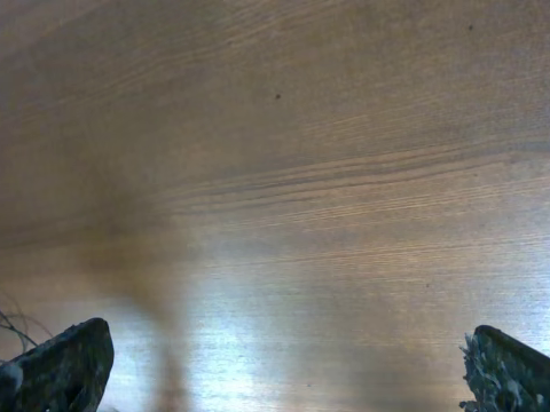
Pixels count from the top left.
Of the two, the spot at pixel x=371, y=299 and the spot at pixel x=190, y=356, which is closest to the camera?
the spot at pixel x=371, y=299

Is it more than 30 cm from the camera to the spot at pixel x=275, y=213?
yes

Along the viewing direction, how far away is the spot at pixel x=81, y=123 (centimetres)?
50 cm

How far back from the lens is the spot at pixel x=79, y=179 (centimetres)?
53 cm

